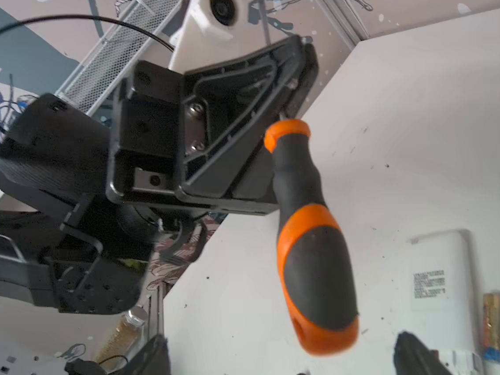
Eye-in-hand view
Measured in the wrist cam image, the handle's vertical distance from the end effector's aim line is 25 millimeters up.
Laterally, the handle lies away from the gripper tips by 11 millimeters to the right.
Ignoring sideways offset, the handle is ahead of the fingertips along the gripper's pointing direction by 16 millimeters.
